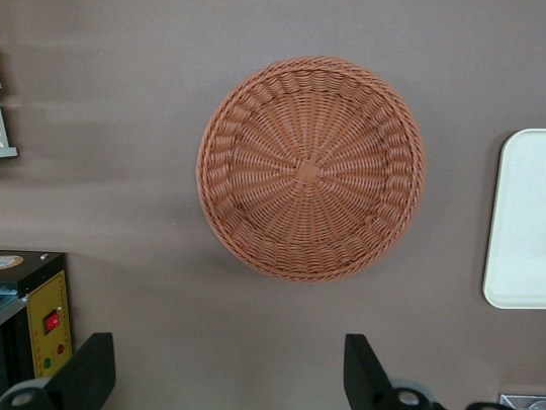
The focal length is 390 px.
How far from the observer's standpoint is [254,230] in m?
0.568

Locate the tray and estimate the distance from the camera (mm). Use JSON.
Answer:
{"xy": [542, 220], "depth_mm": 574}

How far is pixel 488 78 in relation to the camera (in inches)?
21.14

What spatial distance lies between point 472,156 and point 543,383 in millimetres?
390

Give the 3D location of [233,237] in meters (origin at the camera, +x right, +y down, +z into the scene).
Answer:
(-0.055, 0.045, 0.539)

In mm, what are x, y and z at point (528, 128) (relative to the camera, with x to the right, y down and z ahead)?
(351, -105, 550)

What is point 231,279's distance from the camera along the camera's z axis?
0.600 meters

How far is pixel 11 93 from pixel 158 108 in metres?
0.211

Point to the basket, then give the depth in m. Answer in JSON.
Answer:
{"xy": [309, 168], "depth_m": 0.549}

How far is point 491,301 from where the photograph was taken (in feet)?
1.956

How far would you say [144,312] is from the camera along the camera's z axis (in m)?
0.612

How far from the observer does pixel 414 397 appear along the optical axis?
10.3 centimetres

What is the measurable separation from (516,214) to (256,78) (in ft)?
1.369

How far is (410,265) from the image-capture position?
1.942 feet

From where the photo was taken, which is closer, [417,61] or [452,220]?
[417,61]

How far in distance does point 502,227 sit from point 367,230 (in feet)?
0.664

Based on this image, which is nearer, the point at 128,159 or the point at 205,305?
the point at 128,159

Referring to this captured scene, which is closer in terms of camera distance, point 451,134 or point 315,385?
point 451,134

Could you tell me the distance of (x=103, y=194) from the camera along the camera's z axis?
574mm
